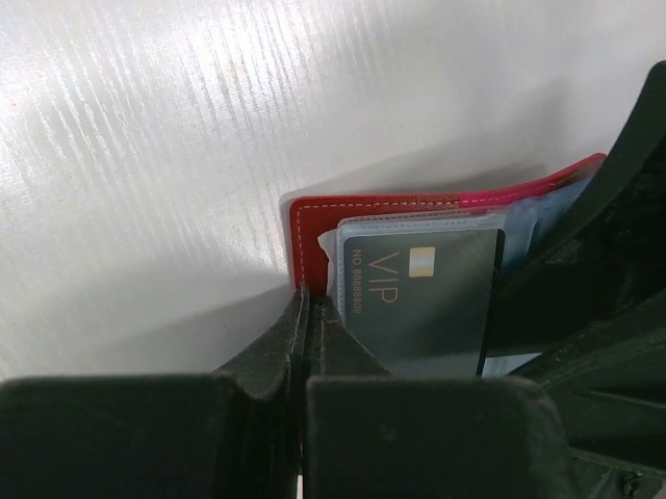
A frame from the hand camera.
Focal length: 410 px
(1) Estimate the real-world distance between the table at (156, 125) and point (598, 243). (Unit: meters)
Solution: 0.146
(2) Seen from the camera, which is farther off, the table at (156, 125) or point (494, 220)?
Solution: point (494, 220)
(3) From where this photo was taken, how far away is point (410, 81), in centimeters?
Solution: 15.6
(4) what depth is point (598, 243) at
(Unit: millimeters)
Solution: 136
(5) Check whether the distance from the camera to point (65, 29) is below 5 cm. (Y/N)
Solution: N
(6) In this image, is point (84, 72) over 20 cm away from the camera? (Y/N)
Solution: N
